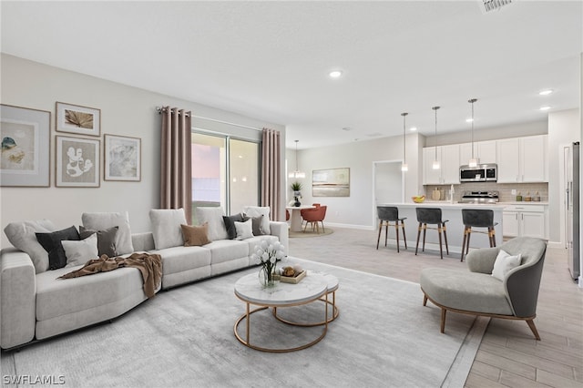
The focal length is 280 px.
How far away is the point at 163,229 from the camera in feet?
12.7

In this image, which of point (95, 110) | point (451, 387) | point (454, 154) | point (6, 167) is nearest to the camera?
point (451, 387)

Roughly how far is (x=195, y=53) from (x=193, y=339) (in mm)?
3073

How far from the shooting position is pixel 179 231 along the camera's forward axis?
159 inches

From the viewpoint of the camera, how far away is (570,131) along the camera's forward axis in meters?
5.73

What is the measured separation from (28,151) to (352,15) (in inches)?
162

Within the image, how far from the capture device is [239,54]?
11.0 feet

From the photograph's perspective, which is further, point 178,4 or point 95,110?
point 95,110

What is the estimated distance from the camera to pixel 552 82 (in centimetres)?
430

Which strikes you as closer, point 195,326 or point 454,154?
point 195,326

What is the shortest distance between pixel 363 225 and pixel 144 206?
6699 mm

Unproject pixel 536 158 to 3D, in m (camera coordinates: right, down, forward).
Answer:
(5.68, -0.84, 6.50)

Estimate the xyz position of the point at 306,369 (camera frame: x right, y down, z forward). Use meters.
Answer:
(0.10, 1.19, 1.90)

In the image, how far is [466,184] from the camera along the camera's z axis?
7.72m

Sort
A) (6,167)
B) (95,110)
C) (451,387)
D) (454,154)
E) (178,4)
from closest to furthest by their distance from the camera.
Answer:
(451,387), (178,4), (6,167), (95,110), (454,154)

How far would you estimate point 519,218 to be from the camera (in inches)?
260

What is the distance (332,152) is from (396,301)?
24.4 feet

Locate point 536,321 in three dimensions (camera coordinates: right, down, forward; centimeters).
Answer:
(231, 120, 264)

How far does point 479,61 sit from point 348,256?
3.58m

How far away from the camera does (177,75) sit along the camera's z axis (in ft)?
13.0

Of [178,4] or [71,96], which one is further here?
[71,96]

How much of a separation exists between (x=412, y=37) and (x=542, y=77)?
2.65 m

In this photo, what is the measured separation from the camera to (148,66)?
3.68 metres
